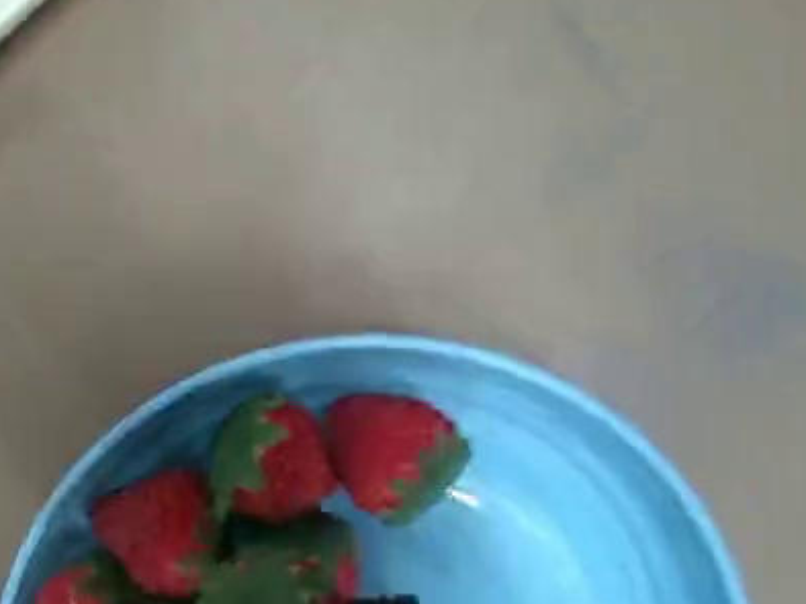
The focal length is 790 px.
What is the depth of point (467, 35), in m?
0.204
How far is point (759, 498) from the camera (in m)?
0.221
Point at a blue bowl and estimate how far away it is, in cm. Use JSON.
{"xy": [573, 576], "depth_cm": 22.0}
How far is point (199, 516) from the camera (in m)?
0.193
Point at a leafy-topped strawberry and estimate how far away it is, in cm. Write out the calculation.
Pixel: (154, 523)
Edges: (117, 555), (211, 520)
Size in the image = sqrt((211 - 117)^2 + (555 - 520)^2) = 100 px
Actual size ≈ 2.5 cm
Depth = focal length * actual size / size in the image = 790 * 2.5 / 100 = 19.8 cm
